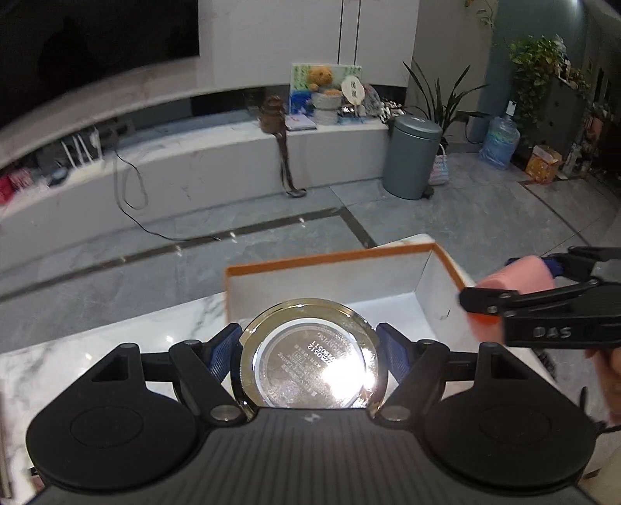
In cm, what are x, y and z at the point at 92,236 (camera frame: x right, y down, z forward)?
(-105.3, -11.2, 109.8)

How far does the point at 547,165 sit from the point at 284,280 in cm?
260.6

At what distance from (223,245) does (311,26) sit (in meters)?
1.127

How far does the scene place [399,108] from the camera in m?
1.417

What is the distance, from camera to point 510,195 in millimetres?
1635

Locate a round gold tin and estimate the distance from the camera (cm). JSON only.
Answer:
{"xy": [311, 356], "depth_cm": 12.1}

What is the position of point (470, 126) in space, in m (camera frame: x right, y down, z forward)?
(1.270, -1.072, 1.890)

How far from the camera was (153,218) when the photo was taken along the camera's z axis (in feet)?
3.926

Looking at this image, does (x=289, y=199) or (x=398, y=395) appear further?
(x=289, y=199)

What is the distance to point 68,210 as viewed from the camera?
0.952m

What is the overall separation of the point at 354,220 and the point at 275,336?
46.95 inches

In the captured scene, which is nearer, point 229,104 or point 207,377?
point 207,377

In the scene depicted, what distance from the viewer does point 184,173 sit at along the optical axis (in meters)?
1.123

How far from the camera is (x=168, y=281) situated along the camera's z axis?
978mm

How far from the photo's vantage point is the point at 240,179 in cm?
126.2

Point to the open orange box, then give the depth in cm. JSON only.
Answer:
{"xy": [330, 258], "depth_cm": 37.0}

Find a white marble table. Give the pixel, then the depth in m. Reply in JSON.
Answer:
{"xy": [117, 334], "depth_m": 0.375}

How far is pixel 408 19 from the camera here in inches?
45.14

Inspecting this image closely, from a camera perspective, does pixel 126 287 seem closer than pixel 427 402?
No

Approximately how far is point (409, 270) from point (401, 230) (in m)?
0.873
